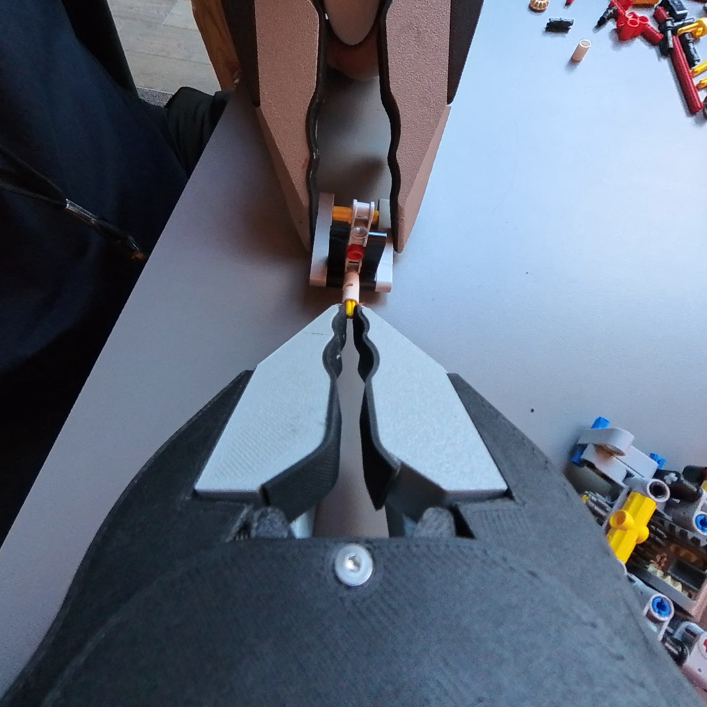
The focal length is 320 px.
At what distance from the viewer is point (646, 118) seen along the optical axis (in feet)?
0.642

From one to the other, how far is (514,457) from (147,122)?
0.369m

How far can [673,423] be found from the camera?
0.149m

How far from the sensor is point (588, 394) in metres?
0.152

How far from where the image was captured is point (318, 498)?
7.8 cm

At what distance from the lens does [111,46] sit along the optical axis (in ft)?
1.165

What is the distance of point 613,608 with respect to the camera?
5.0 cm

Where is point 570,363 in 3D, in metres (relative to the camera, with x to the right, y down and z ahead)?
(0.105, 0.004, 0.156)

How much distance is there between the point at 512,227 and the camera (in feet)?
0.578

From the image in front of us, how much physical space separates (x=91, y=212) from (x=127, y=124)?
94 millimetres

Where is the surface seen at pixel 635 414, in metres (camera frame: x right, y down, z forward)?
(0.130, 0.027, 0.150)

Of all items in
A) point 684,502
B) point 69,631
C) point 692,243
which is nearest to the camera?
point 69,631

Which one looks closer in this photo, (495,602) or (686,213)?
(495,602)

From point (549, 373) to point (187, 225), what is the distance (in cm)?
20.4

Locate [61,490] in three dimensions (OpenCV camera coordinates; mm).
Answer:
(-126, 59, 142)

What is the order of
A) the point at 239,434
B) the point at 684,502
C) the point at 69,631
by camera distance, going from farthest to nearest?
1. the point at 684,502
2. the point at 239,434
3. the point at 69,631

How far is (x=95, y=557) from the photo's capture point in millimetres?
55

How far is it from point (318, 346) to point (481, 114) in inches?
7.74

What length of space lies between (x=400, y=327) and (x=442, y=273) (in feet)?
0.126

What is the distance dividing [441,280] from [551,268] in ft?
0.193

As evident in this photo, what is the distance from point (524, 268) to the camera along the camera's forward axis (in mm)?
170

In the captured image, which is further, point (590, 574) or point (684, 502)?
point (684, 502)

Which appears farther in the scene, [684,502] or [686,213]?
[686,213]
